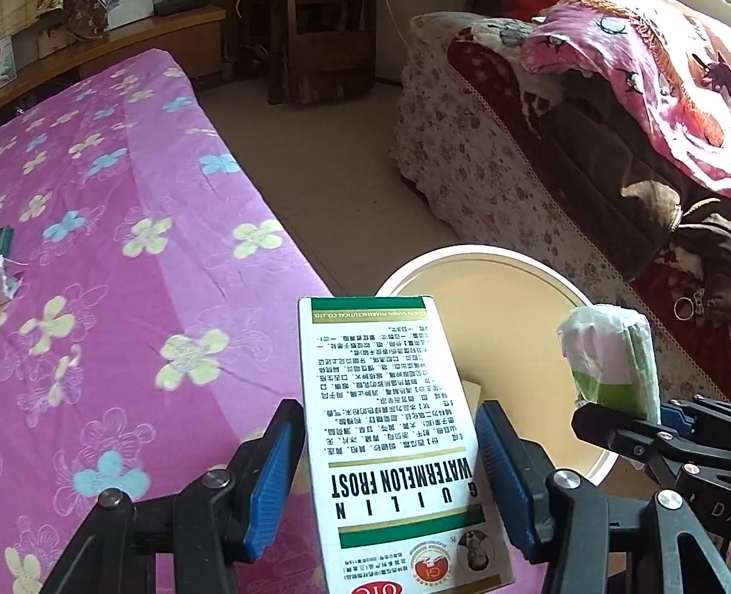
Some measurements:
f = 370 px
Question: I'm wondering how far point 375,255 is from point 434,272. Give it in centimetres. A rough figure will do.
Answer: 49

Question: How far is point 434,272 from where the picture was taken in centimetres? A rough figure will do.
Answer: 36

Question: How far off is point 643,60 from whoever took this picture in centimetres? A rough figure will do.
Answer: 36

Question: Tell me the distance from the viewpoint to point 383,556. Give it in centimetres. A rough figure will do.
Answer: 8

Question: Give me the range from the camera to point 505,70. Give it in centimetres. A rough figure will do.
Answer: 53

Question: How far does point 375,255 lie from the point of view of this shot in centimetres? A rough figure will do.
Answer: 84

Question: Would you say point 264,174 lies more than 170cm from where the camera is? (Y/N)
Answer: N

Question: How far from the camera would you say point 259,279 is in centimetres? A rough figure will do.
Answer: 21

